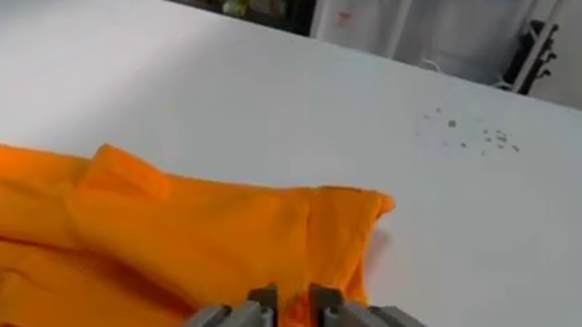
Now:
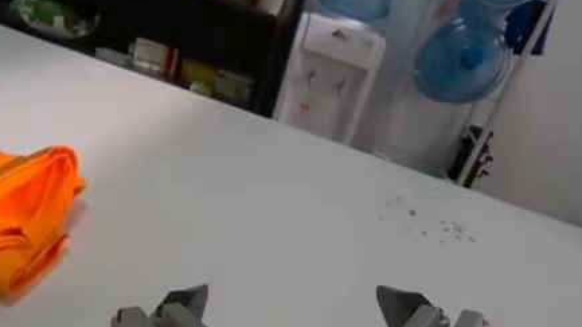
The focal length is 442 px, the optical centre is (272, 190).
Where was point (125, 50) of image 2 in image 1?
out of view
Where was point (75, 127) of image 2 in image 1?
[101, 63]
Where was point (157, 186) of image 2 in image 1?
[184, 117]
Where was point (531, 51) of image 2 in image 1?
out of view
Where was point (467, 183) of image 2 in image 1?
[525, 86]
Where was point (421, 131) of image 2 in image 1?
[474, 31]
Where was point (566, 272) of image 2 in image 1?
out of view
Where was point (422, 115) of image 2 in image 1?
[475, 13]
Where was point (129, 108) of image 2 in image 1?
[153, 38]
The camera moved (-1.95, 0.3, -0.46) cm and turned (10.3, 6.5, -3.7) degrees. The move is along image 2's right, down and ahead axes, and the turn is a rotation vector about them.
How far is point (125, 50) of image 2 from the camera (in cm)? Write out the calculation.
Match in image 1: out of view, so can't triangulate
Depth: about 198.3 cm
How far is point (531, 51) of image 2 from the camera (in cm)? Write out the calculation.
Match in image 1: out of view, so can't triangulate
Depth: about 140.5 cm
